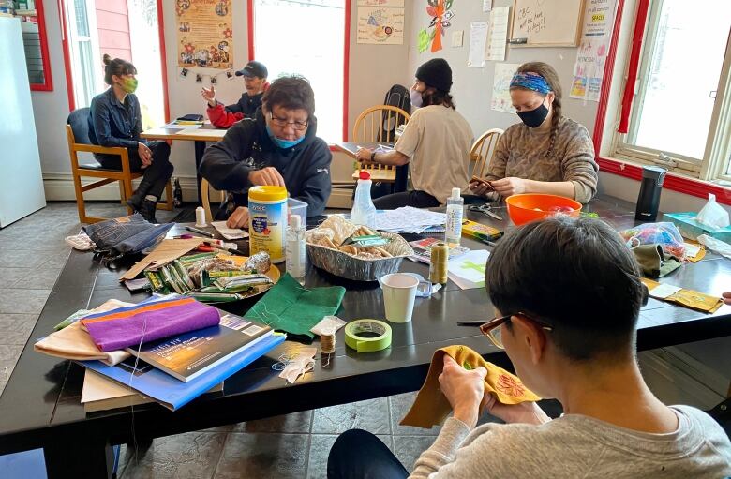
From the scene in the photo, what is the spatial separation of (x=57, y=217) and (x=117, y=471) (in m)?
3.24

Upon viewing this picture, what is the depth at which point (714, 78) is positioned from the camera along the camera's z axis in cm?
204

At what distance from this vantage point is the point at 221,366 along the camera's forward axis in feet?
2.94

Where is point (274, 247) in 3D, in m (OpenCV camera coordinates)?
(-0.25, 0.02, 1.41)

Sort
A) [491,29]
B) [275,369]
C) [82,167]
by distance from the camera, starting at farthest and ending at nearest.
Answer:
[82,167] → [491,29] → [275,369]

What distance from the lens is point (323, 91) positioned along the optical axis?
16.2 ft

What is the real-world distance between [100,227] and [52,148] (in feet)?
12.4

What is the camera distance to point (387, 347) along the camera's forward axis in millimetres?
1049

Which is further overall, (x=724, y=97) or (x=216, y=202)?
(x=216, y=202)

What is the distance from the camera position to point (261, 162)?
207 centimetres

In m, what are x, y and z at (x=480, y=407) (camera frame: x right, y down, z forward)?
(0.21, 0.31, 0.95)

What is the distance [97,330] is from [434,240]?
3.39 ft

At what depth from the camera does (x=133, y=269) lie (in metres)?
1.32

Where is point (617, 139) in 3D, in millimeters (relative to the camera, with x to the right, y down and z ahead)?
(1210, -482, 2479)

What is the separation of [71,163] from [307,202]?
315 centimetres

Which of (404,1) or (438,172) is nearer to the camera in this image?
(438,172)

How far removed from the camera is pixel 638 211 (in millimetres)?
1967

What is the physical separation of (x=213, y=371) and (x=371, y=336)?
0.33 metres

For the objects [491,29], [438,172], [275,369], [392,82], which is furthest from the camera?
[392,82]

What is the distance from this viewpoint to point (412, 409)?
1012mm

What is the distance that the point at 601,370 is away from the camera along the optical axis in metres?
0.66

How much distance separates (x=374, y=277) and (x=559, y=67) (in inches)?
76.4

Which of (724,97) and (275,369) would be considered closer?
(275,369)
